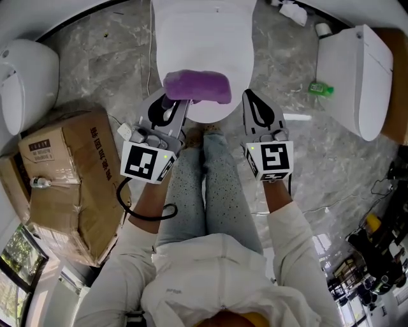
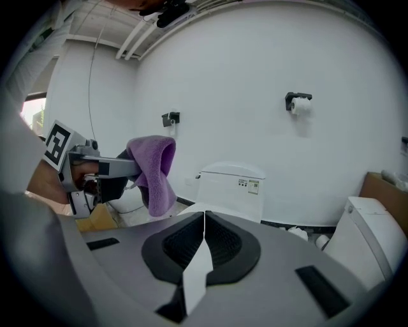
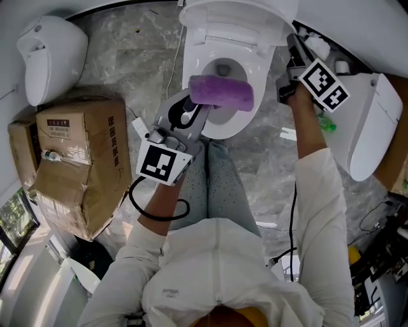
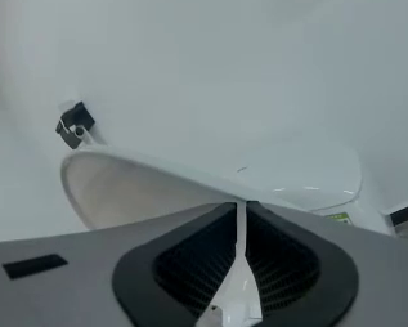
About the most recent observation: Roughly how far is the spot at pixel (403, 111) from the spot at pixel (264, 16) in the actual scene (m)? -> 0.434 m.
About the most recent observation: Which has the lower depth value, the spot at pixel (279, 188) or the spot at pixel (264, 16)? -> The spot at pixel (279, 188).
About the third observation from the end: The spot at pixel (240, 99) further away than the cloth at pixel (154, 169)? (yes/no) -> Yes.
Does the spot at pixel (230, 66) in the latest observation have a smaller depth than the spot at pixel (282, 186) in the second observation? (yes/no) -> Yes.
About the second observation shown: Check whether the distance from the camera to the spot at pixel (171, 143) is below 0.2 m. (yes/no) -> Yes.
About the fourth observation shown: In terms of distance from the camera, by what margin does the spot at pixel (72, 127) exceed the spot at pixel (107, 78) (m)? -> 0.131 m.
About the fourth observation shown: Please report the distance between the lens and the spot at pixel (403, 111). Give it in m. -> 0.321 m.
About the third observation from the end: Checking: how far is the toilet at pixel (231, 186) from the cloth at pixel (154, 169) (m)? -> 0.463 m.
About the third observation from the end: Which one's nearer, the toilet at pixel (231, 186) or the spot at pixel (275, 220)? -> The toilet at pixel (231, 186).
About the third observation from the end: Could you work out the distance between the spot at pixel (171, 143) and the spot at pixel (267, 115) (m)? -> 0.730 m.
